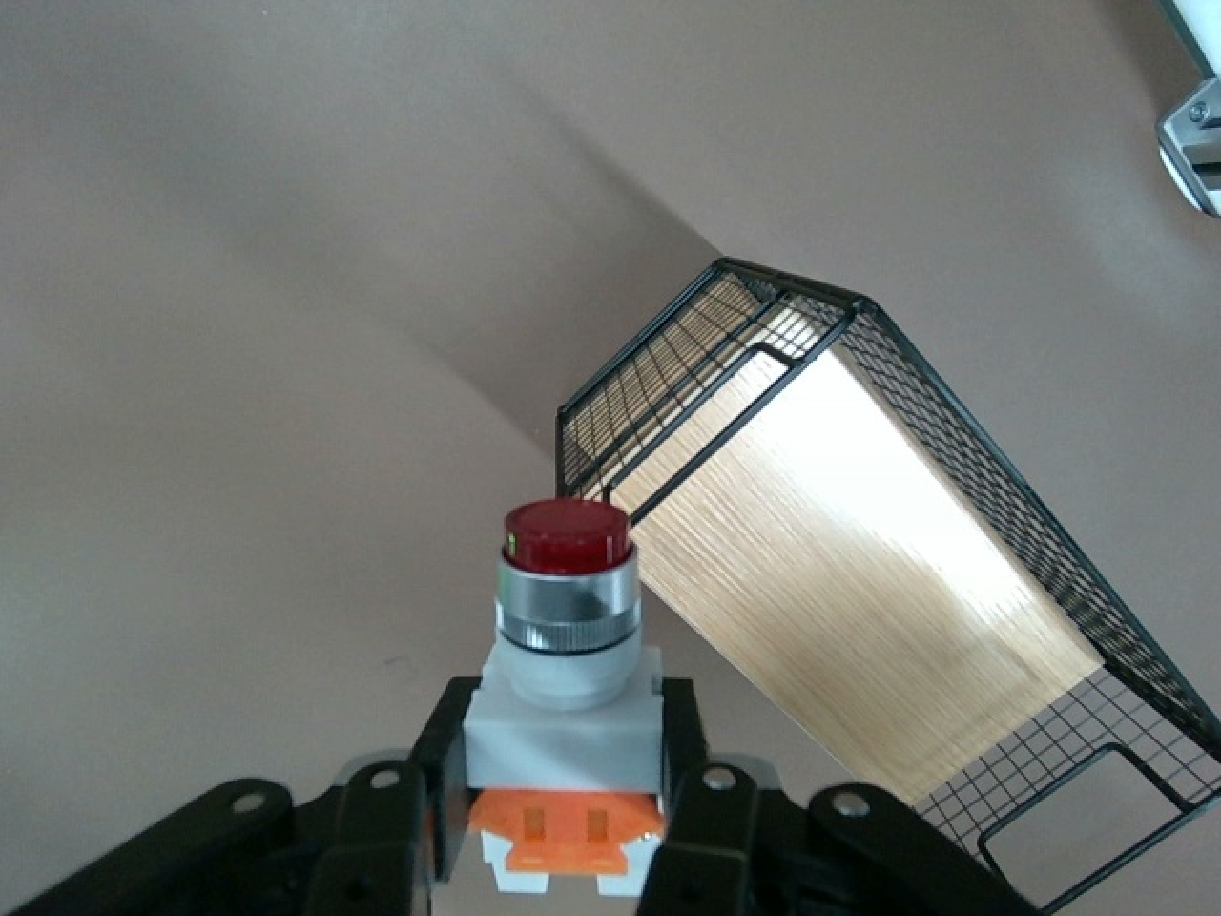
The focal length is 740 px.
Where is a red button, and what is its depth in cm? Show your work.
Location: (554, 535)
Edges: (507, 533), (629, 540)
Size in the image = sqrt((629 - 507)**2 + (540 - 533)**2) = 122 px
Actual size ~ 2.2 cm
Depth = focal length * actual size / size in the image = 740 * 2.2 / 122 = 13.3 cm
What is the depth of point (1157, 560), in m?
0.582
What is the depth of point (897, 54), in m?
0.457
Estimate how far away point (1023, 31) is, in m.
0.457
